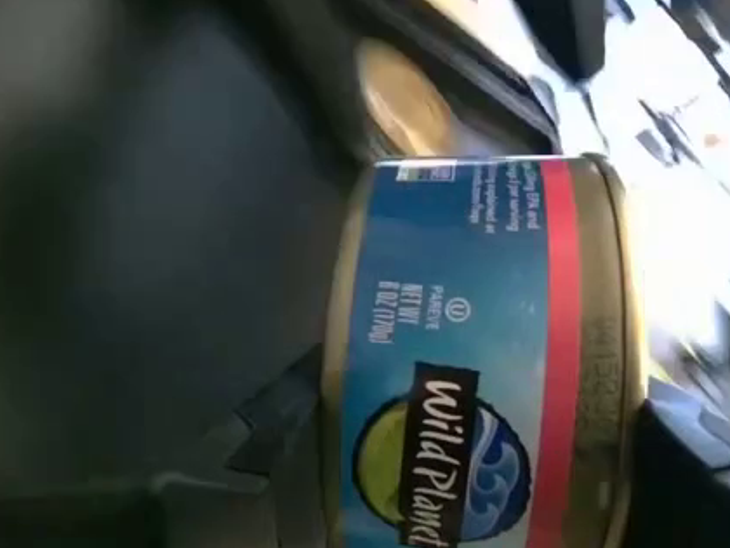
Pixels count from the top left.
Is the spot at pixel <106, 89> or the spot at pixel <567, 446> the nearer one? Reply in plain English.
Of the spot at pixel <106, 89> and the spot at pixel <567, 446>, the lower depth value goes to the spot at pixel <567, 446>.

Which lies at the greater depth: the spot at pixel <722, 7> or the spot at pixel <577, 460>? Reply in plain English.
Comparing the spot at pixel <577, 460> and the spot at pixel <722, 7>, the more distant object is the spot at pixel <722, 7>.

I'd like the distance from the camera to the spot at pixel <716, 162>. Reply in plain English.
The distance between the lens and the spot at pixel <716, 162> is 271.2 cm.

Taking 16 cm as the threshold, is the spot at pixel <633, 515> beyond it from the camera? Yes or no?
no

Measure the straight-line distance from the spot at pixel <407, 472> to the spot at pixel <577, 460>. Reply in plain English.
A straight line from the spot at pixel <407, 472> to the spot at pixel <577, 460> would be 2.3 cm long.

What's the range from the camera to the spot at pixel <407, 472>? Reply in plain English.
The estimated depth of the spot at pixel <407, 472> from the camera is 7.9 cm.

